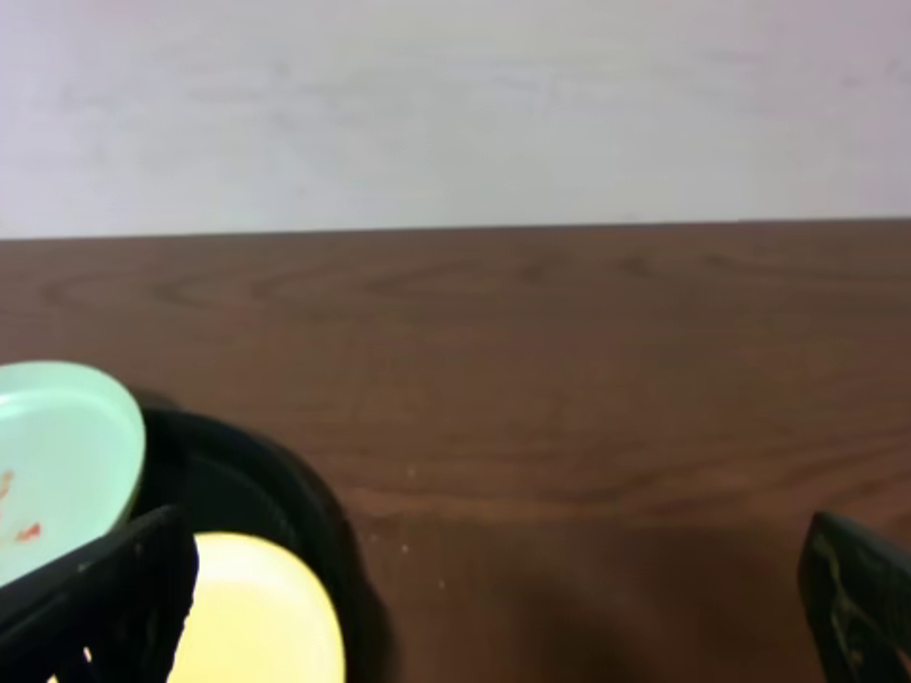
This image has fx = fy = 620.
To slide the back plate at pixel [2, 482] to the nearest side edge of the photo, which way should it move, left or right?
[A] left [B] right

A

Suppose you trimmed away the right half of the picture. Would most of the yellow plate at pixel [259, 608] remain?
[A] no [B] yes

B

